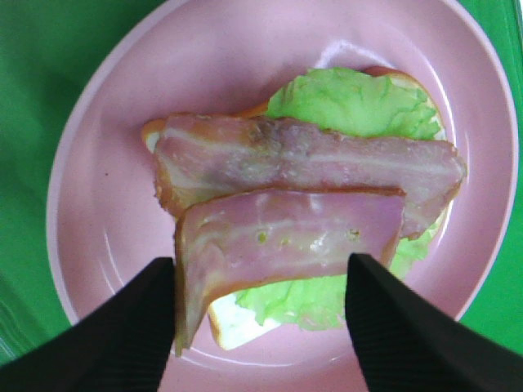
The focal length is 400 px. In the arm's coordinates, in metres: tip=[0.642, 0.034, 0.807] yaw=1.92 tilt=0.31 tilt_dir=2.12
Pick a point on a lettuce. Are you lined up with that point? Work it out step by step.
Lettuce: pixel (347, 101)
Where the gripper would land: (246, 261)
Offset right in the image ≈ 0.052 m
Offset up in the image ≈ 0.048 m
Image right, in the arm's axes = (cos(yaw), sin(yaw)) = (cos(1.92), sin(1.92)) = (-0.342, 0.940)
Image up, in the arm's axes = (-sin(yaw), cos(yaw)) = (-0.940, -0.342)
Move = offset right · image right + offset up · image up = 0.052 · (-0.342, 0.940) + 0.048 · (-0.940, -0.342) = (-0.063, 0.032) m
Goal = tip + move = (0.642, 0.034) + (-0.063, 0.032) = (0.579, 0.066) m
Length of the move = √((-0.063)² + 0.032²) = 0.071 m
Lined up (within 0.02 m)? 0.071 ≥ 0.02, so no
